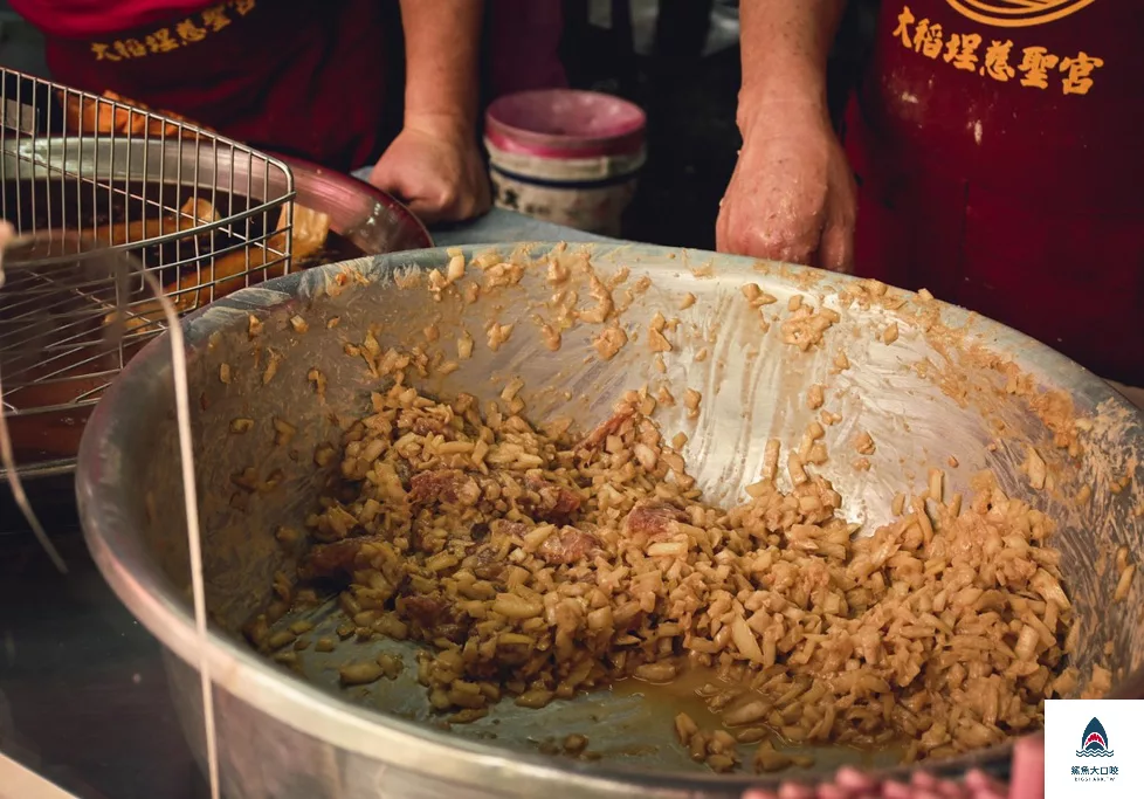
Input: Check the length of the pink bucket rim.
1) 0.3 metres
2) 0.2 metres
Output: 2)
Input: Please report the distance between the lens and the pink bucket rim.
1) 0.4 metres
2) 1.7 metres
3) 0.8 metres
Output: 2)
